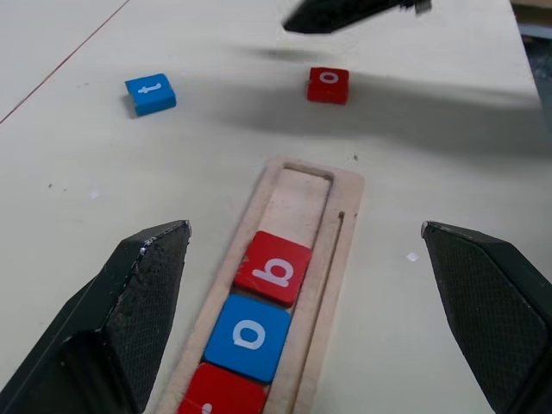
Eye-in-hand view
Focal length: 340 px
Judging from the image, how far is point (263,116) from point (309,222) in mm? 89mm
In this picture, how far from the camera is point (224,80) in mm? 253mm
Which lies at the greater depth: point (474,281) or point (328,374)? Point (328,374)
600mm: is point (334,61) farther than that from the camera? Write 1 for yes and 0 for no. 0
